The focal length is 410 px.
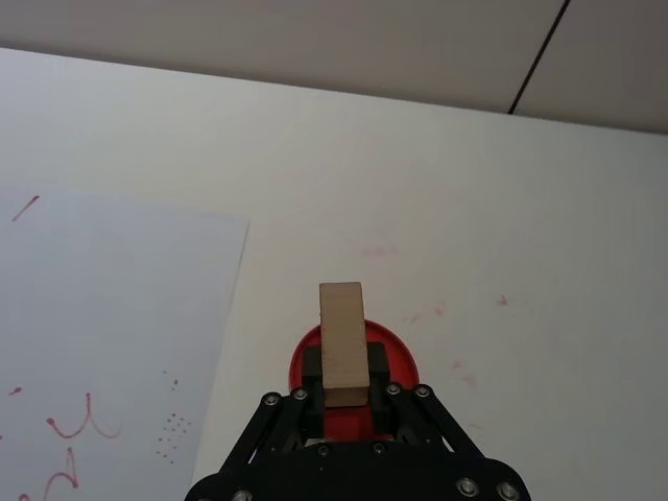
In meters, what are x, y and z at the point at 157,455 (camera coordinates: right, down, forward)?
(-0.080, 0.091, 0.181)

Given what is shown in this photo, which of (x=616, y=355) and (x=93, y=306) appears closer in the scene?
(x=93, y=306)

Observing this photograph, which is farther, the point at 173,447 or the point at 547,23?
the point at 547,23

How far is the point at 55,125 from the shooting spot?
28.2 centimetres

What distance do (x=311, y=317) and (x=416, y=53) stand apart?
290 mm

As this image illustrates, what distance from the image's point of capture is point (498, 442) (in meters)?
0.21

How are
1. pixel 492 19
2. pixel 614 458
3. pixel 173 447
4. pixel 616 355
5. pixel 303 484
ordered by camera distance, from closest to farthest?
pixel 303 484
pixel 173 447
pixel 614 458
pixel 616 355
pixel 492 19

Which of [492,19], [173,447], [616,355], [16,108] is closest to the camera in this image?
[173,447]

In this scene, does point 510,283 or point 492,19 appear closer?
point 510,283

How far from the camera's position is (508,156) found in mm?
345

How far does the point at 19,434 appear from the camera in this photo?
17.8 centimetres

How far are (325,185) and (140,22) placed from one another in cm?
23.8

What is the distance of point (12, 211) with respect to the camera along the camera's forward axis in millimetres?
236

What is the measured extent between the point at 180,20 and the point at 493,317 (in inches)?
14.03

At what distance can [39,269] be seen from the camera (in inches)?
8.62

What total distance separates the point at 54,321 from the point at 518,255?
11.04 inches

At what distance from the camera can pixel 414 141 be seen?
13.37 inches

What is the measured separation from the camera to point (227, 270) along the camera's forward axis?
237 mm

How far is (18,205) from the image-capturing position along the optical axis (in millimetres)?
239

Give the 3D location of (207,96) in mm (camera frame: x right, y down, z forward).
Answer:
(-105, -126, 333)

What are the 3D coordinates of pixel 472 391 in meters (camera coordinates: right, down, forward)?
(0.074, 0.077, 0.221)

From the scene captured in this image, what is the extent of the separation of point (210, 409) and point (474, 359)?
0.473 feet

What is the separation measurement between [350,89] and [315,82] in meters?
0.04
